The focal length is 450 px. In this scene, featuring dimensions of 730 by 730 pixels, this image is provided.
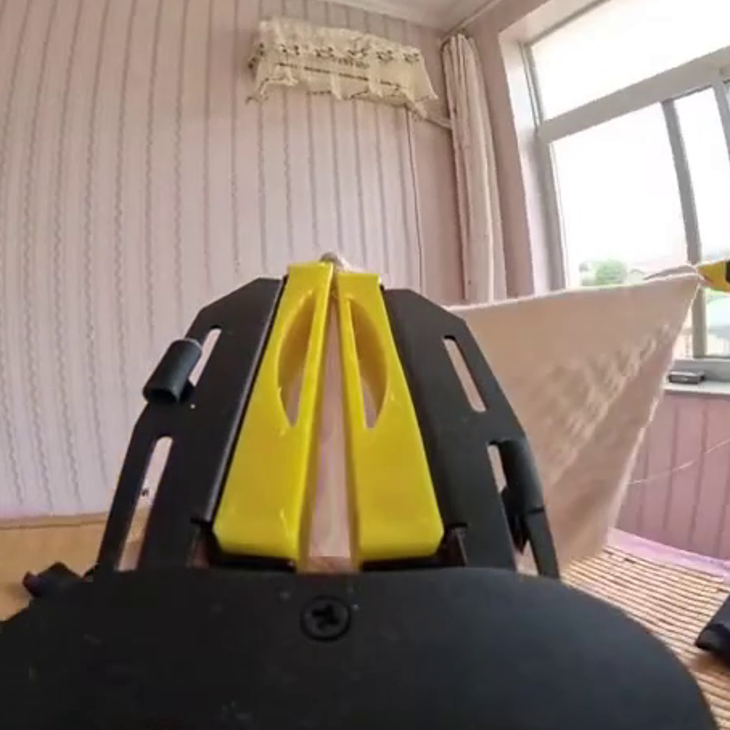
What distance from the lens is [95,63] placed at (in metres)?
1.465

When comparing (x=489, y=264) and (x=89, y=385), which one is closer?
(x=89, y=385)

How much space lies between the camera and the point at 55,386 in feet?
5.434

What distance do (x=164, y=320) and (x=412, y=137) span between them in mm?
1697

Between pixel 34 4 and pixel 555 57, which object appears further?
pixel 555 57

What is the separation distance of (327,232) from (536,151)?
135.7 cm

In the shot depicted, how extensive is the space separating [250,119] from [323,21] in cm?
77.8

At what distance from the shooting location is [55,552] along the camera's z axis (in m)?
1.331

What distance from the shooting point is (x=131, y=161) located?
1.653 metres

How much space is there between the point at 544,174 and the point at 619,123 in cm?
55.4

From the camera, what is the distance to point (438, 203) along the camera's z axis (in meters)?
2.536

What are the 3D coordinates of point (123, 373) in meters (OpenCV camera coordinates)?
(-1.036, 0.073, 1.805)

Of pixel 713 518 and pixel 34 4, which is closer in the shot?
pixel 34 4

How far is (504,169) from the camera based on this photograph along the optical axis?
2409 mm

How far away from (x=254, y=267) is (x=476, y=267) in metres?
1.294

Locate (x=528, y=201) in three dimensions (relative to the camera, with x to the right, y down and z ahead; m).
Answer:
(0.941, -0.891, 2.365)

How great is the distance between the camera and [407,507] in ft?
0.238

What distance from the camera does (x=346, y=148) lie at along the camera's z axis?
85.88 inches

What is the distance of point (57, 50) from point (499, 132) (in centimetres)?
239.6

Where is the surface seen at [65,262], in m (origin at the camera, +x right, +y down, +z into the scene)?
(-1.243, -0.370, 1.595)

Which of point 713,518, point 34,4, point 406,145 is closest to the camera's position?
point 34,4

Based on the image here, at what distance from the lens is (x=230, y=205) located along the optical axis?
1.930 meters

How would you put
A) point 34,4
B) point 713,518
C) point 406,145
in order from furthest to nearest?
point 406,145, point 713,518, point 34,4
